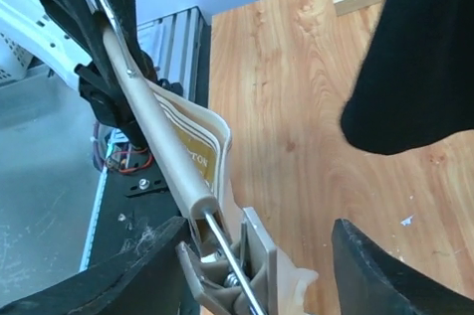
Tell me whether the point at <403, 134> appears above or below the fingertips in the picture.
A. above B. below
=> A
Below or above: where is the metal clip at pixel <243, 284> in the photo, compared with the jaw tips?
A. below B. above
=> A
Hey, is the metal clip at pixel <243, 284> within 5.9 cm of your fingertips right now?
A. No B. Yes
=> B
